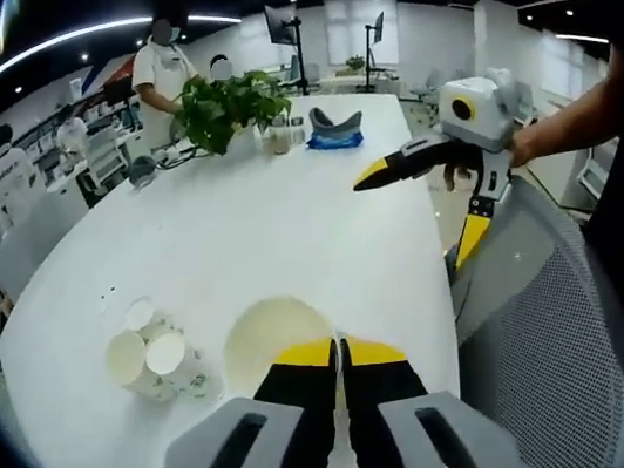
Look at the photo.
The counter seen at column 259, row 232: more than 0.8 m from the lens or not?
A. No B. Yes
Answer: A.
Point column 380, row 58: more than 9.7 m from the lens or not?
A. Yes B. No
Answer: B.
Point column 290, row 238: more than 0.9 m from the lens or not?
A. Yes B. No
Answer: B.
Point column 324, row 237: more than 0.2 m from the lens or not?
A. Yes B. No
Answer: A.
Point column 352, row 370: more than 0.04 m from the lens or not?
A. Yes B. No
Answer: A.
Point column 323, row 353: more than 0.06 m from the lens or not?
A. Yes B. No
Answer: A.
